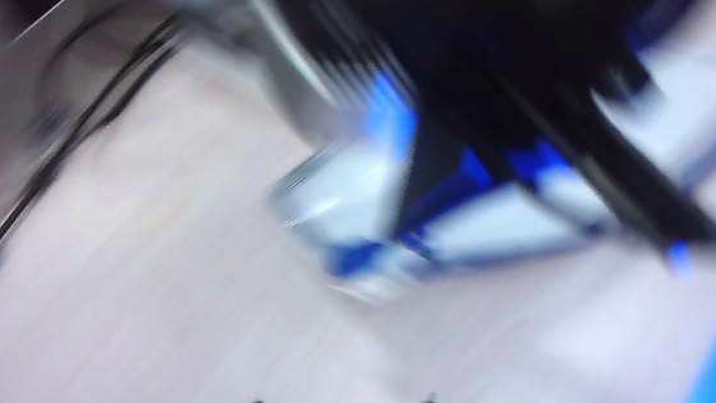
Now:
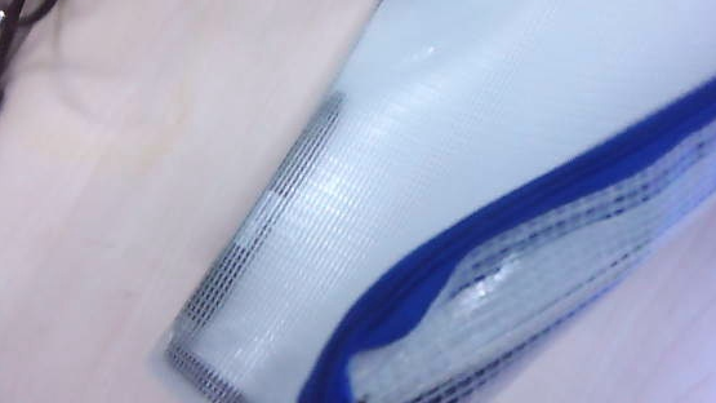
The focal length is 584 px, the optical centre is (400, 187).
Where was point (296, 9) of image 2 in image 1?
[274, 146]
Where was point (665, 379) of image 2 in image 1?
[466, 381]
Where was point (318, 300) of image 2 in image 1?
[253, 332]
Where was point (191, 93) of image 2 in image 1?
[192, 192]
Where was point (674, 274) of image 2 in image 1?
[479, 317]
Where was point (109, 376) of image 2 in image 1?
[87, 382]
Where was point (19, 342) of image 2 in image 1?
[21, 357]
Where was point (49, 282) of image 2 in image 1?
[56, 314]
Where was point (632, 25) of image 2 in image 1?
hidden
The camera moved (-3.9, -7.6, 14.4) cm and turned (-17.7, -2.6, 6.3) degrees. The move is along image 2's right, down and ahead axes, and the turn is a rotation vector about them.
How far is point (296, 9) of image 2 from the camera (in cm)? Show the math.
In image 1: (274, 146)
Lens distortion: small
Corrected for the turn = (274, 146) rotated by (17.7, 2.6, -6.3) degrees = (280, -30)
Disparity in y = -30 − 9 = -39 px
Pixels from centre = -30 − 187 = -217 px
Depth = (focal length × move down − pixels from centre × move ahead) / disparity = (584 × (-7.6) − (-217) × 14.4) / (-39) = (-4438.4 − (-3124.8)) / (-39) = -1313.6 / (-39) = 33.7 cm
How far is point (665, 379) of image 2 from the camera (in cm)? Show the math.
In image 1: (466, 381)
Lens distortion: small
Corrected for the turn = (466, 381) rotated by (17.7, 2.6, -6.3) degrees = (500, 185)
Disparity in y = 185 − 379 = -194 px
Pixels from centre = 185 − 187 = -2 px
Depth = (focal length × move down − pixels from centre × move ahead) / disparity = (584 × (-7.6) − (-2) × 14.4) / (-194) = (-4438.4 − (-28.8)) / (-194) = -4409.6 / (-194) = 22.7 cm
